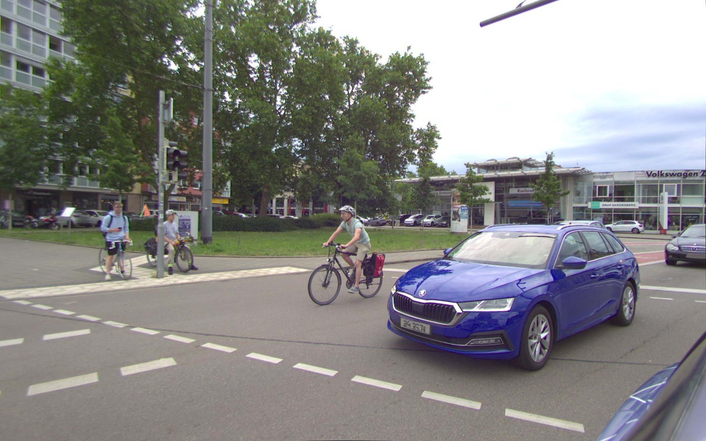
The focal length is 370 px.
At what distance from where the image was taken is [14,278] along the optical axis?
8.43m

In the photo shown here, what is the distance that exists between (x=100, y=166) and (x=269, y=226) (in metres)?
14.6

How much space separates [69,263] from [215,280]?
4901 mm

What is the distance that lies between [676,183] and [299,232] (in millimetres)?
48365

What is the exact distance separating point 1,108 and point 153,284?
28184mm

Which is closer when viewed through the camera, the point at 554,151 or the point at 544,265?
the point at 544,265

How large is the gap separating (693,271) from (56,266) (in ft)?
58.4

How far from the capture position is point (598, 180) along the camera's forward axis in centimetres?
4724

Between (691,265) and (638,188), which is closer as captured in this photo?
(691,265)

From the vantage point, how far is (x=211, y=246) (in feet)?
47.3

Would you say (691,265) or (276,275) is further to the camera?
(691,265)

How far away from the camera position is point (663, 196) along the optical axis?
42062mm

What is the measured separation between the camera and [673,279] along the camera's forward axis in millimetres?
9031

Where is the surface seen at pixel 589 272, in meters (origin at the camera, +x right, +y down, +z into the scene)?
(2.95, 0.67, 4.47)

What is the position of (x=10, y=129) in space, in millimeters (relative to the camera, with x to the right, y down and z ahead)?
(-23322, -5786, 25205)

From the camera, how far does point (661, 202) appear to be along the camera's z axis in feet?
141

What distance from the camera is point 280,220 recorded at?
105 feet

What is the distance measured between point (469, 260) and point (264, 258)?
898 cm

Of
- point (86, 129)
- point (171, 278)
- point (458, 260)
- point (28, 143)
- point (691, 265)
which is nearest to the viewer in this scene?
point (458, 260)

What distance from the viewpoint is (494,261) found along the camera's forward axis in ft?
14.6

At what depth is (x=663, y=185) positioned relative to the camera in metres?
46.6

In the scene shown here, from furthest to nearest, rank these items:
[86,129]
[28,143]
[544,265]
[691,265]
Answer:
[86,129] > [28,143] > [691,265] > [544,265]

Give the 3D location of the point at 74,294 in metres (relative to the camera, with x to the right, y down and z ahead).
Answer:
(-5.48, 1.50, 7.31)
